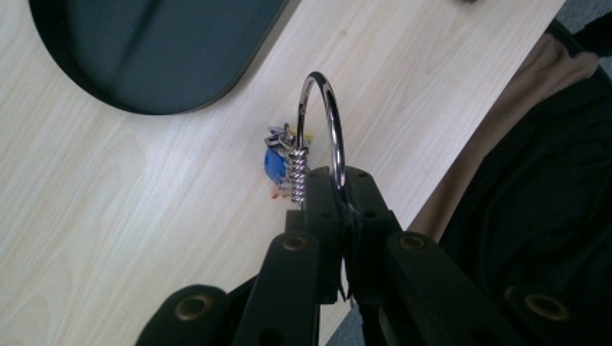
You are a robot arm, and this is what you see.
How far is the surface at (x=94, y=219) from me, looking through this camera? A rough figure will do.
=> around 27 centimeters
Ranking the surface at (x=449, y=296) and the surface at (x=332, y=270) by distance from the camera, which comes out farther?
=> the surface at (x=332, y=270)
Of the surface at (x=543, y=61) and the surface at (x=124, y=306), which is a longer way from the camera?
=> the surface at (x=543, y=61)
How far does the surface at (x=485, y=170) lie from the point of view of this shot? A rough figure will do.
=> around 35 centimeters
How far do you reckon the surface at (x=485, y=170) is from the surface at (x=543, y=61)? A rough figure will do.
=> around 14 centimeters
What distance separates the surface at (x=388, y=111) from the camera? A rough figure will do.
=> around 28 centimeters
